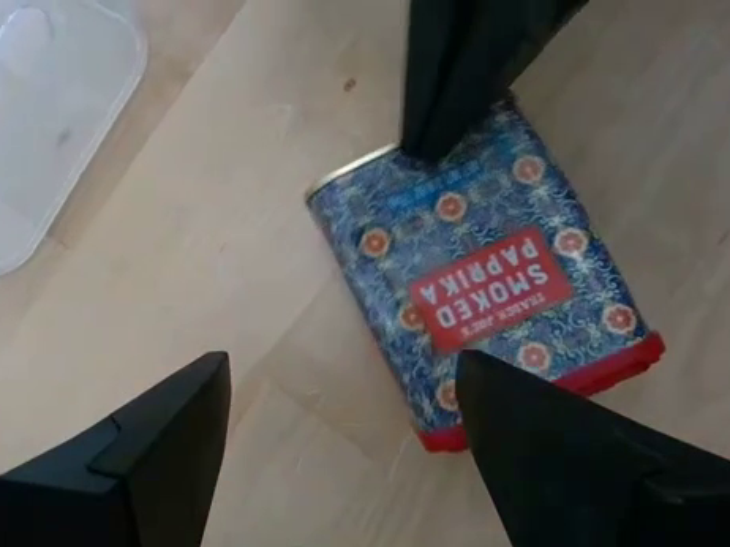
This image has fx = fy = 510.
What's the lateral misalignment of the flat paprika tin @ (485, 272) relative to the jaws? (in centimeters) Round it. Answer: 4 cm right
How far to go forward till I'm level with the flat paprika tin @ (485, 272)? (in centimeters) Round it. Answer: 3 cm
